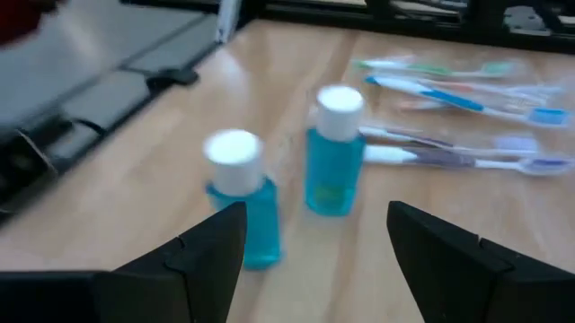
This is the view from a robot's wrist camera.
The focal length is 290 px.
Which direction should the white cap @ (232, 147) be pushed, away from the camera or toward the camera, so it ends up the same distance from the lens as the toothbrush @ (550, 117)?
away from the camera
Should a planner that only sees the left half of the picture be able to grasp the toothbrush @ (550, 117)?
no
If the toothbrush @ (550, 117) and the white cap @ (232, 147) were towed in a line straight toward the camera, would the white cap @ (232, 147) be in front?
yes
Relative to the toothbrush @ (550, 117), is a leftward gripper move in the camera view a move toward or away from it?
away from
